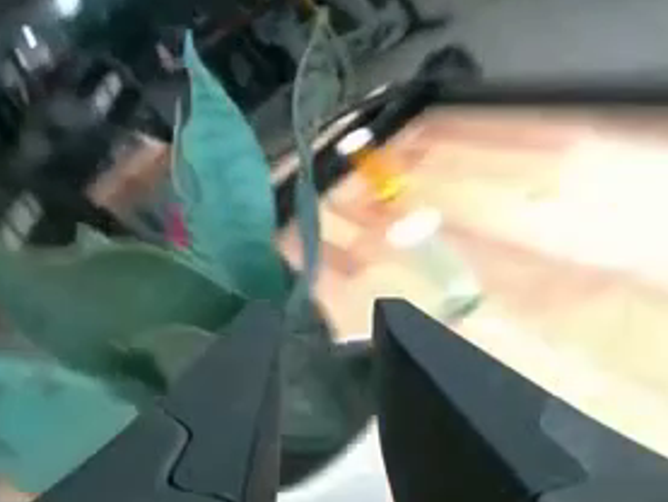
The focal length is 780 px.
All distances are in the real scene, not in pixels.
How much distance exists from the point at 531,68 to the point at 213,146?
10.014 feet

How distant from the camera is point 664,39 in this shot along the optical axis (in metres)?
2.65

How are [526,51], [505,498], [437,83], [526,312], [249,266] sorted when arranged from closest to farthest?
[505,498]
[249,266]
[526,312]
[437,83]
[526,51]

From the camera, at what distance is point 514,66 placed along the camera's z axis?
3303mm

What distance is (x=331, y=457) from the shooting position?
12.02 inches

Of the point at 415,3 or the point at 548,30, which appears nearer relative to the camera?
the point at 548,30

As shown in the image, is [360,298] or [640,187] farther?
[360,298]

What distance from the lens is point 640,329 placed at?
37.0 cm

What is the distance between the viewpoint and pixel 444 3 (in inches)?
189.52

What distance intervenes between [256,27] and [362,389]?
174.87 inches

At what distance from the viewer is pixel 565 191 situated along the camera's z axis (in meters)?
0.51

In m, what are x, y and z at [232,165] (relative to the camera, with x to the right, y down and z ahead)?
(-0.043, -0.036, 0.325)

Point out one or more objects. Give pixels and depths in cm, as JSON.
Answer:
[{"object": "plant", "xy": [235, 194], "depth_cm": 32.3}]

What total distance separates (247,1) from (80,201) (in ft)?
13.44

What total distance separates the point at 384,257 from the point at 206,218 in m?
0.28

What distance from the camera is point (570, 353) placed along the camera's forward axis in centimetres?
38.4

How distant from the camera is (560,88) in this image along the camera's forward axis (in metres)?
0.61

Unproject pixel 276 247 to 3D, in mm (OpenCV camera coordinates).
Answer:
(-24, -2, 314)
